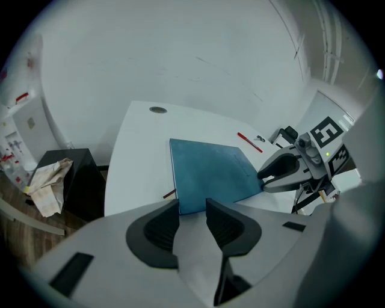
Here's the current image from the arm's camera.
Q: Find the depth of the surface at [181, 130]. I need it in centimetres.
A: 25.7 centimetres
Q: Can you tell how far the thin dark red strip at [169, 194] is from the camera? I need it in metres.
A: 0.119 metres
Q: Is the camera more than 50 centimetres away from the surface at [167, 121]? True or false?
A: false
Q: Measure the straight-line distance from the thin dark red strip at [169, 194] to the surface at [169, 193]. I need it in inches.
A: 0.1 inches
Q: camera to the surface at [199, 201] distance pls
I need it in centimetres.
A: 12.3 centimetres
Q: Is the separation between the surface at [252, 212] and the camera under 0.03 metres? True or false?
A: false
